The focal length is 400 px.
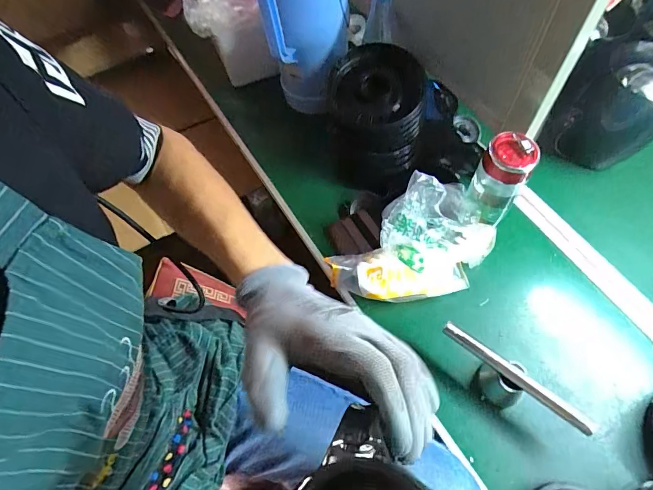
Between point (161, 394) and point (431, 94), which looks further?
point (431, 94)

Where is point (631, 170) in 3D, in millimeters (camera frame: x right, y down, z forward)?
(549, -134, 672)

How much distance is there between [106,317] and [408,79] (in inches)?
18.27

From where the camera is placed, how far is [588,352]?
1.812 feet

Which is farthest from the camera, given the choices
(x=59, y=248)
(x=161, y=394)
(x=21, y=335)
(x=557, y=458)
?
(x=557, y=458)

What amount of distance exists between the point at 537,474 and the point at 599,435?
10.5 cm

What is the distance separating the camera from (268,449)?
0.484 meters

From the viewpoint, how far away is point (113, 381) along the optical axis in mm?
307

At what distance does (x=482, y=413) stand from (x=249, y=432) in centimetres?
30.2

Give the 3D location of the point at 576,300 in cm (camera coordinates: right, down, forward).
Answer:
(38.1, 8.3, 57.9)

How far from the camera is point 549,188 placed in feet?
2.516

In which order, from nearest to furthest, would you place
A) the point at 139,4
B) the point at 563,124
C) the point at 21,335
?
the point at 21,335 < the point at 563,124 < the point at 139,4

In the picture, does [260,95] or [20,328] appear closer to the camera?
[20,328]

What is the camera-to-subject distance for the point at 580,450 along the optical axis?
499mm

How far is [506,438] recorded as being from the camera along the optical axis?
51.4 centimetres

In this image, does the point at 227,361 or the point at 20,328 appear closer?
the point at 20,328

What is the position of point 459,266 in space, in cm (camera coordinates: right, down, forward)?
(19.8, 3.1, 57.6)

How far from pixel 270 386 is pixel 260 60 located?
688 millimetres

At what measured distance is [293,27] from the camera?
0.677m

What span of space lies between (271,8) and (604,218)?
0.709m

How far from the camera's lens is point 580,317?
22.42 inches

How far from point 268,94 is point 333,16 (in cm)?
24.0

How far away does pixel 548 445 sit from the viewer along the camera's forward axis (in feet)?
1.663
